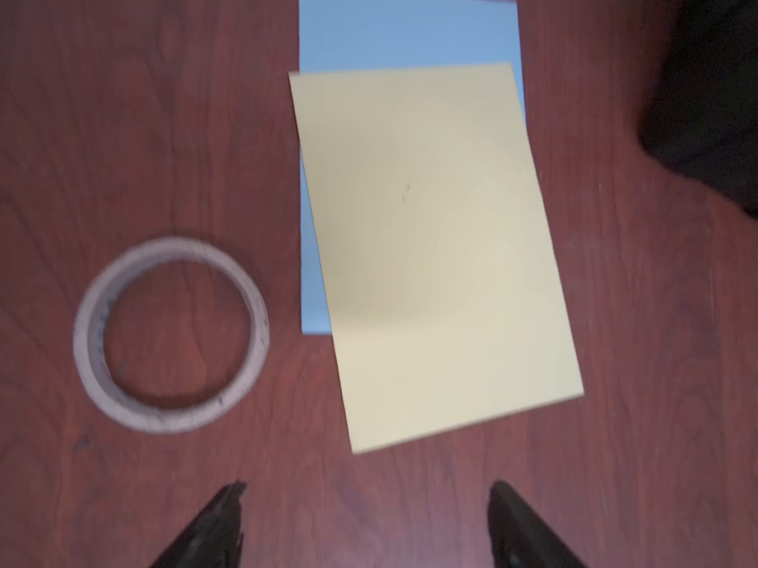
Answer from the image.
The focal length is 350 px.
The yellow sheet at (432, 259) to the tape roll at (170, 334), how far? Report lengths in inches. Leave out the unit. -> 6.1
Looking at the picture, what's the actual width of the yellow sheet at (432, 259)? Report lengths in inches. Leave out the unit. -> 5.9
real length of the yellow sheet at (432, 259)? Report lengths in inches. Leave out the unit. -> 8.4
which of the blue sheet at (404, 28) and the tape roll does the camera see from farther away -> blue sheet
